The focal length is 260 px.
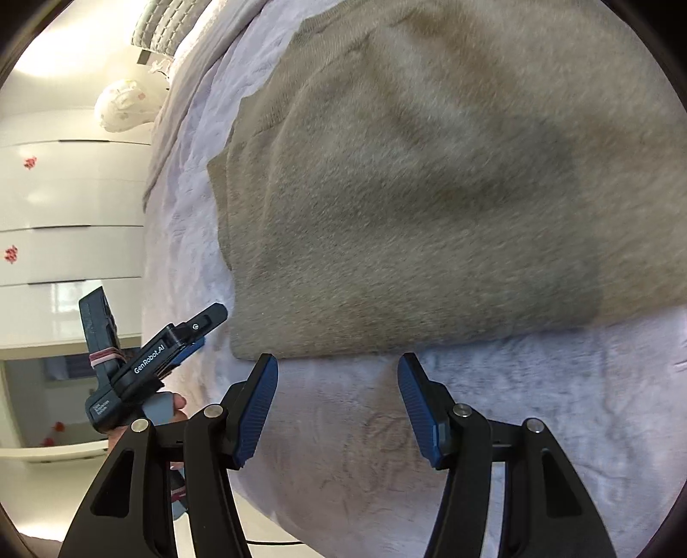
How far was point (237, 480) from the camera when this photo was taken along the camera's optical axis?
0.274 meters

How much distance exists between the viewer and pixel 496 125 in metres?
0.077

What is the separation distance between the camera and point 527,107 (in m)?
0.070

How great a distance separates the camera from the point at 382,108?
0.116 metres

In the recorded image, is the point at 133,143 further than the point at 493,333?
Yes

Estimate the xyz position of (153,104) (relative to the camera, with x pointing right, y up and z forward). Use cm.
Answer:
(-132.8, 136.1, 118.3)

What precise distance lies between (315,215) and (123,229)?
2.044 metres

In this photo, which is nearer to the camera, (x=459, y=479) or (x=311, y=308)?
(x=459, y=479)

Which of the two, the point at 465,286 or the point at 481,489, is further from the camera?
the point at 465,286

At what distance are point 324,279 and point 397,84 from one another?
0.115 meters

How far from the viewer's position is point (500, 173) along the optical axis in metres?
0.076

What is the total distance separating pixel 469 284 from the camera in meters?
0.086

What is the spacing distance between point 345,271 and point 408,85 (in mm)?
105

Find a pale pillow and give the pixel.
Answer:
[122, 102]

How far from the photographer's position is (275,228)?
0.182 m

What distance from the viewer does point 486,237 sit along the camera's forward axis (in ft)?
0.269

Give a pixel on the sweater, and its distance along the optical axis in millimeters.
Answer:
[429, 192], 95 millimeters

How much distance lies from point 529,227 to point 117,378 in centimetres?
28.3

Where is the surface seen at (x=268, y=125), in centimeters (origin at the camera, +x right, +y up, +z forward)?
(-5.9, 14.2, 18.7)
